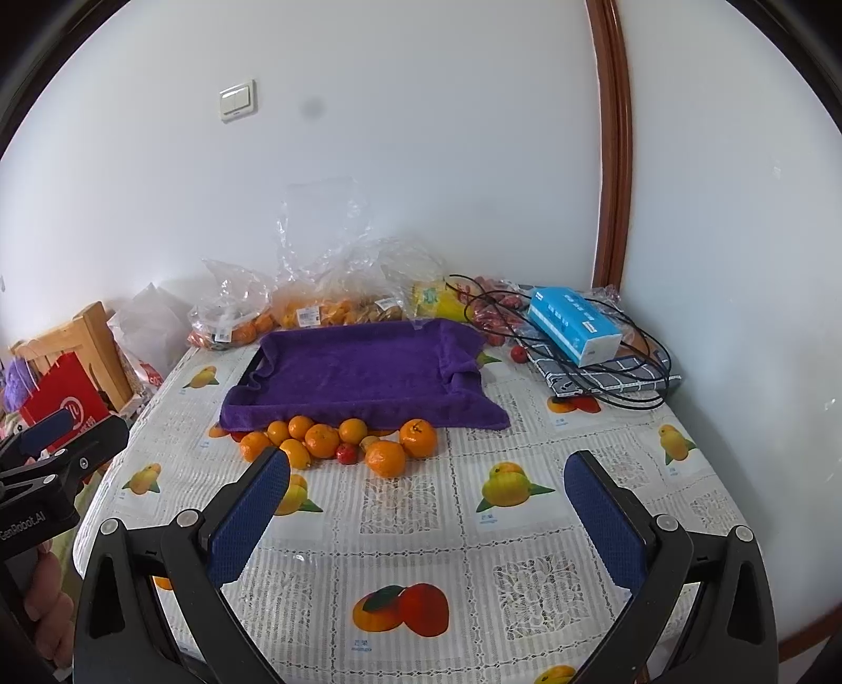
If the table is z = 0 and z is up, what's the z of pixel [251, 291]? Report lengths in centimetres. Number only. 12.2
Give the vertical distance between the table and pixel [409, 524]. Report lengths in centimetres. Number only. 0.0
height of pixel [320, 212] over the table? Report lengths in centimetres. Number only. 22.9
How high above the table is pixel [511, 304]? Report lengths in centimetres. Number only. 3.8
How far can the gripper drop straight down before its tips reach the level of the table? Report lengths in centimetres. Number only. 19.0
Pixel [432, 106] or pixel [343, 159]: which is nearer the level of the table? pixel [343, 159]
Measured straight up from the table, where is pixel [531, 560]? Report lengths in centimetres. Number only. 0.0
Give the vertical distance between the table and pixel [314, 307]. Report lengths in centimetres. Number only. 4.5
